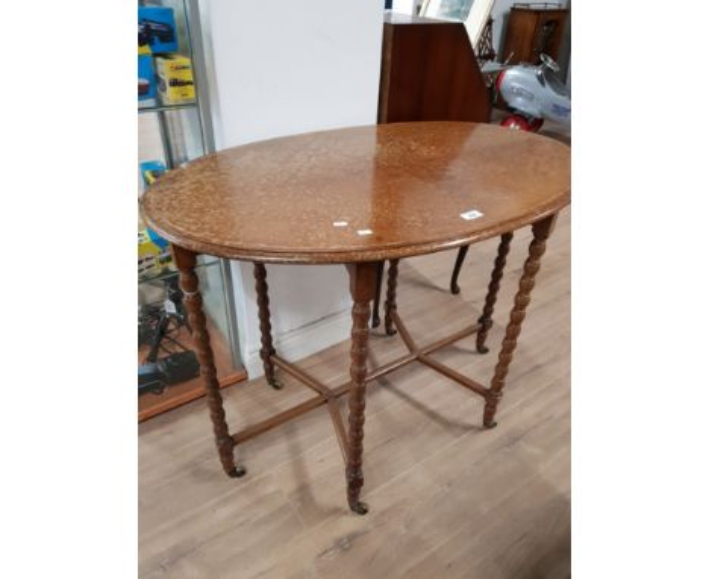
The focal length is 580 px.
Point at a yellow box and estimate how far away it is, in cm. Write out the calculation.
Pixel: (174, 79)
Edges: (170, 56), (179, 103)
Apparent size = √((179 − 170)² + (103 − 56)²) = 48 px
True size ≈ 12.8 cm
Depth = focal length × true size / apparent size = 580 × 12.8 / 48 = 154.7 cm
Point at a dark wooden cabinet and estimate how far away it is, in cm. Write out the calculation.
Pixel: (429, 73)
Edges: (385, 15), (476, 122)
Apparent size = √((476 − 385)² + (122 − 15)²) = 140 px
True size ≈ 53.3 cm
Depth = focal length × true size / apparent size = 580 × 53.3 / 140 = 220.8 cm
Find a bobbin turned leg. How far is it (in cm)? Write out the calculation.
Pixel: (358, 375)
Edges: (355, 511), (361, 266)
Apparent size = √((361 − 355)² + (511 − 266)²) = 245 px
True size ≈ 57.2 cm
Depth = focal length × true size / apparent size = 580 × 57.2 / 245 = 135.4 cm
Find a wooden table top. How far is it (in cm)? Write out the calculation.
Pixel: (359, 193)
Edges: (144, 214), (568, 175)
Apparent size = √((568 − 144)² + (214 − 175)²) = 426 px
True size ≈ 100.4 cm
Depth = focal length × true size / apparent size = 580 × 100.4 / 426 = 136.7 cm
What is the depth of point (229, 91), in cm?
158.9
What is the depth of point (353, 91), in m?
1.831
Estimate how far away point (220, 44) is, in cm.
151.6
